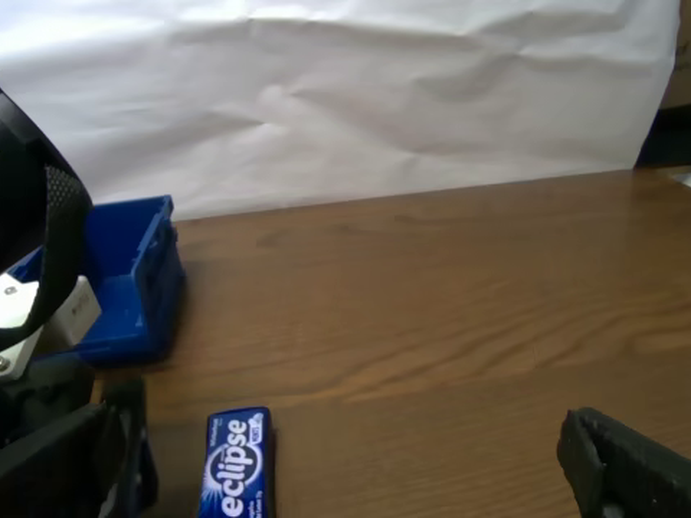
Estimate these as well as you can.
### Tell me how much farther the gripper must advance to line up with the blue pack. Answer in cm.
8.7 cm

### In the wrist camera's image, what's the vertical gap between the blue pack and the gripper's pointing direction, in cm?
down: 14.9 cm

### Should the TCP slide left or right to align with the blue pack?
left

